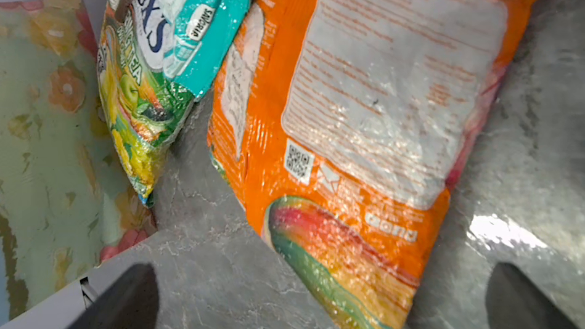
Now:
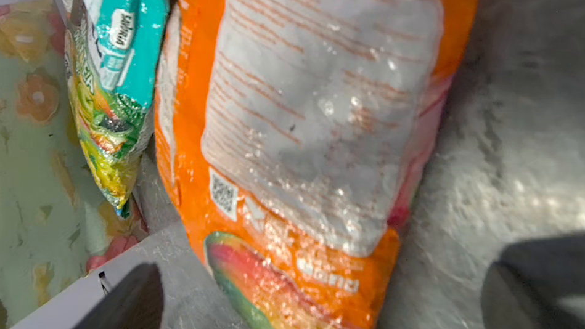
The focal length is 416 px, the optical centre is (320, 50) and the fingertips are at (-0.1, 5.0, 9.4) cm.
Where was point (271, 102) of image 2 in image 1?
[357, 82]
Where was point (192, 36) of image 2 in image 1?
[276, 29]
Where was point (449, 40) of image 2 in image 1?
[510, 37]
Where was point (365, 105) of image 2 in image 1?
[441, 83]
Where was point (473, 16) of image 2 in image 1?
[526, 21]
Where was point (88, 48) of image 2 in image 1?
[137, 42]
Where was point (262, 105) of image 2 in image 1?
[348, 84]
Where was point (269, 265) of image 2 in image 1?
[337, 222]
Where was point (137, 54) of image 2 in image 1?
[205, 46]
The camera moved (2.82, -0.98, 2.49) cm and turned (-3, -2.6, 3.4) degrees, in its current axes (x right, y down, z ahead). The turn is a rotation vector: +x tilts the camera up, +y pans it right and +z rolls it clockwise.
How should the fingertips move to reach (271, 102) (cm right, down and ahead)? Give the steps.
In image 1: (357, 82)
Lens distortion: small
Without the rotation = (357, 82) rotated by (3, 2.6, -3.4) degrees = (377, 57)
Disparity in x = 377 - 271 = 106 px
Pixels from centre = 377 - 320 = 57 px
Depth = (focal length × move right - pixels from centre × move ahead) / disparity = (416 × 2.82 - 57 × 2.49) / 106 = (1173.12 - 141.93) / 106 = 1031.19 / 106 = 9.7 cm
Right of the camera = (x - centre x) × depth / focal length = (271 - 320) × 9.7 / 416 = -1.1 cm
Down from the camera = (y - centre y) × depth / focal length = (102 - 50) × 9.7 / 416 = 1.2 cm
Offset = (right, down, depth) - fingertips = (-1.1, 1.2, 9.7) - (-0.1, 5.0, 9.4) = (-1.0, -3.8, 0.3) cm
Would closing now pinch that exact spot? no
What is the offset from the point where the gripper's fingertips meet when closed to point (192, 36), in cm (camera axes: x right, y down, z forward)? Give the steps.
In image 1: (276, 29)
Lens distortion: small
Without the rotation = (276, 29) rotated by (3, 2.6, -3.4) degrees = (293, 9)
Disparity in x = 293 - 192 = 101 px
Pixels from centre = 293 - 320 = -27 px
Depth = (focal length × move right - pixels from centre × move ahead) / disparity = (416 × 2.82 - (-27) × 2.49) / 101 = (1173.12 - (-67.23)) / 101 = 1240.35 / 101 = 12.3 cm
Right of the camera = (x - centre x) × depth / focal length = (192 - 320) × 12.3 / 416 = -3.8 cm
Down from the camera = (y - centre y) × depth / focal length = (36 - 50) × 12.3 / 416 = -0.4 cm
Offset = (right, down, depth) - fingertips = (-3.8, -0.4, 12.3) - (-0.1, 5.0, 9.4) = (-3.7, -5.4, 2.9) cm
Would closing now pinch that exact spot? no
